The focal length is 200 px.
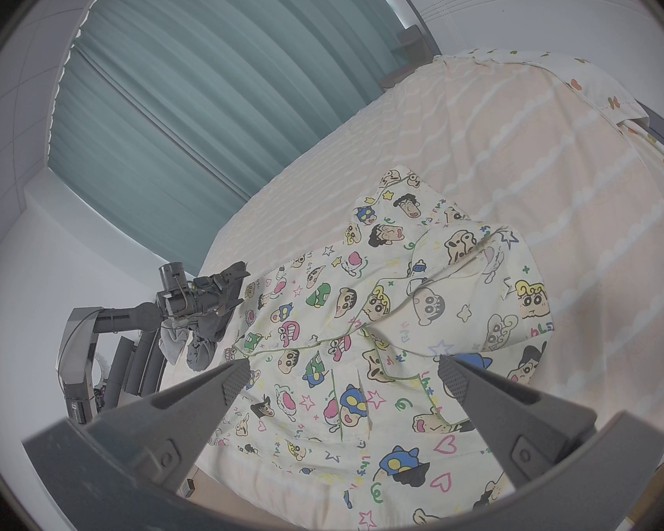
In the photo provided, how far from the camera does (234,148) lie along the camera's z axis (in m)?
1.340

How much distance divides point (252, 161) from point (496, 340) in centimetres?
176.6

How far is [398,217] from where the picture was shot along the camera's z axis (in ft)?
1.027

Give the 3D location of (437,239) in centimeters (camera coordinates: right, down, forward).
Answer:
(13.8, -3.3, 24.3)

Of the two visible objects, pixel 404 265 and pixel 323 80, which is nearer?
pixel 404 265

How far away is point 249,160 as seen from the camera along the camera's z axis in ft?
4.695

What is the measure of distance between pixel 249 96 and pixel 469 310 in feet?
5.401

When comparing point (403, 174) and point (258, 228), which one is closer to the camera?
point (403, 174)

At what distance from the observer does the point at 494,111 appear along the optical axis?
21.1 centimetres

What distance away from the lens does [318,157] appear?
0.874m

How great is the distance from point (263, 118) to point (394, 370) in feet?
5.318

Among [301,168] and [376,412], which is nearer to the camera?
[376,412]

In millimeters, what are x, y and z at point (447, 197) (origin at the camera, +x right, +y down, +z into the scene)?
(184, -107, 280)

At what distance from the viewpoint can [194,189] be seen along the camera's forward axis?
5.128ft

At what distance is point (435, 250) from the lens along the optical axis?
0.239m

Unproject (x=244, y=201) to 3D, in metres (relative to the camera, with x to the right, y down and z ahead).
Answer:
(-0.803, -0.580, 1.704)

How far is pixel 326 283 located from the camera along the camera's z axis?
343 millimetres

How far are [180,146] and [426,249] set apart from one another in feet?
6.278

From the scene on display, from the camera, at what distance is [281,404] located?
0.281m

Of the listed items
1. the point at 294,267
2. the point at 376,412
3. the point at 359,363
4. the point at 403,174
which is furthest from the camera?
the point at 294,267

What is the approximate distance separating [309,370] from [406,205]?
12.17 inches

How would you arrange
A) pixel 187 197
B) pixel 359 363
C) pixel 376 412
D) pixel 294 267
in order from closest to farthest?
pixel 376 412 < pixel 359 363 < pixel 294 267 < pixel 187 197

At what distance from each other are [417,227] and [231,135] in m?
1.603
